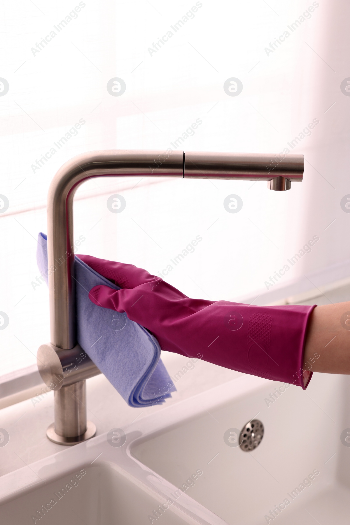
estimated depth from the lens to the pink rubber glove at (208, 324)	74 centimeters.
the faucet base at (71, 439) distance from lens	89 centimeters.
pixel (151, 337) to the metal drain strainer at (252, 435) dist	29 centimeters.
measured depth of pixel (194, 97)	109 centimeters.
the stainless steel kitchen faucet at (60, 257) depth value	79 centimeters.
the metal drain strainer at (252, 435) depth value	99 centimeters.
